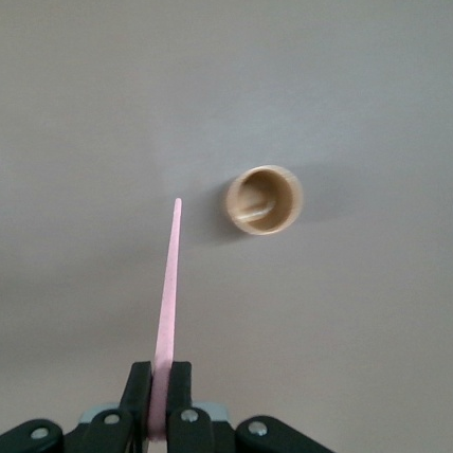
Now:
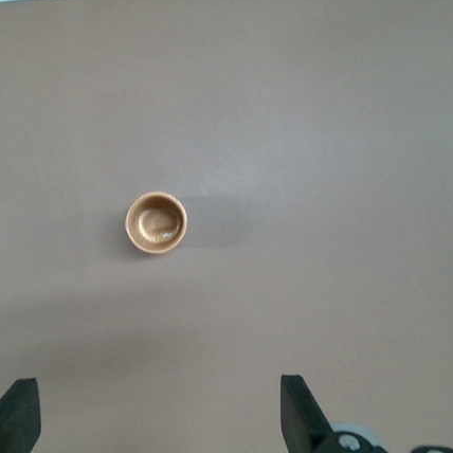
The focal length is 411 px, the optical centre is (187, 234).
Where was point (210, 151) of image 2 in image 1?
[303, 115]
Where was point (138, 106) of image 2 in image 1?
[219, 69]
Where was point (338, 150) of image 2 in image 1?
[449, 101]
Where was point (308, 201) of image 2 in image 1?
[416, 162]
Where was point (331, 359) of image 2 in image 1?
[447, 334]
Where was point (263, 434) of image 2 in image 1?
[373, 417]
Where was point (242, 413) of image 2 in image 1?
[351, 396]
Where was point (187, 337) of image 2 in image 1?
[288, 320]
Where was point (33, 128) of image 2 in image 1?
[105, 105]
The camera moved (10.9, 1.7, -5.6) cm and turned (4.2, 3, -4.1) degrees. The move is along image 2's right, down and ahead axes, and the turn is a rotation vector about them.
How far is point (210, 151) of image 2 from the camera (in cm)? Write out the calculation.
In image 1: (303, 115)
Lens distortion: small
With the camera's turn undone = (303, 115) rotated by (-4.2, -3, 4.1) degrees = (285, 156)
Parallax in x = 285 - 210 = 75 px
Pixels from centre = 285 - 187 = 98 px
Depth = (focal length * move right - pixels from centre * move ahead) / parallax = (411 * 10.9 - 98 * (-5.6)) / 75 = (4479.9 - (-548.8)) / 75 = 5028.7 / 75 = 67.0 cm
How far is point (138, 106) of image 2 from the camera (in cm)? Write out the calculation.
In image 1: (219, 69)
Lens distortion: small
With the camera's turn undone = (219, 69) rotated by (-4.2, -3, 4.1) degrees = (207, 105)
Parallax in x = 207 - 138 = 69 px
Pixels from centre = 207 - 187 = 20 px
Depth = (focal length * move right - pixels from centre * move ahead) / parallax = (411 * 10.9 - 20 * (-5.6)) / 69 = (4479.9 - (-112)) / 69 = 4591.9 / 69 = 66.5 cm
